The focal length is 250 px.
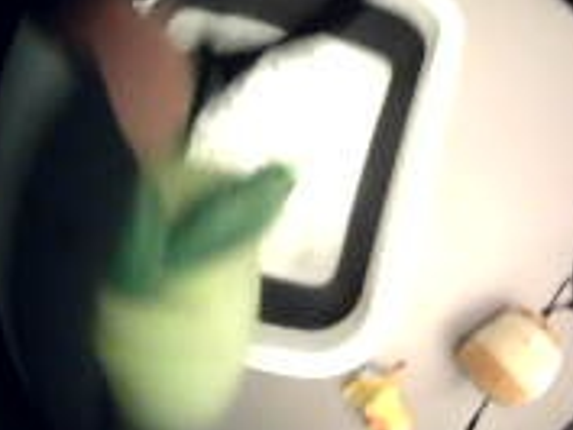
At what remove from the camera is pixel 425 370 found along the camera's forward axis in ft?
0.804

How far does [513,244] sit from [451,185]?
0.372 ft

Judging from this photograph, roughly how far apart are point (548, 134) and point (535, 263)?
0.583ft

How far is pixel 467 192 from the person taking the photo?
0.711ft

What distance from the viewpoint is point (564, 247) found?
0.613 ft

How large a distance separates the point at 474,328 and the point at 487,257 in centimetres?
9.6

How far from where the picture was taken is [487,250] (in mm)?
215

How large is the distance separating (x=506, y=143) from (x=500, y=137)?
0.47 inches

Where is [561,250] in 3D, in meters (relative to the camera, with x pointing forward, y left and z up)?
(0.189, -0.355, -0.066)

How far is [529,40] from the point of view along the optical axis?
0.530 feet

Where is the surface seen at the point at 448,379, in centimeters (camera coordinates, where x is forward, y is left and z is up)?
(24.0, -18.7, -23.0)

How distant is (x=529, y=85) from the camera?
175 millimetres

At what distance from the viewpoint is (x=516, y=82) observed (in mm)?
180

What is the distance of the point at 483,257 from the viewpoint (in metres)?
0.217

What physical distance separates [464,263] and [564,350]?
0.325 meters

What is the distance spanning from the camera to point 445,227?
0.750ft

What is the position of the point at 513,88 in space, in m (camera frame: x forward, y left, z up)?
(0.183, -0.264, 0.154)

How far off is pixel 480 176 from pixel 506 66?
0.515 feet
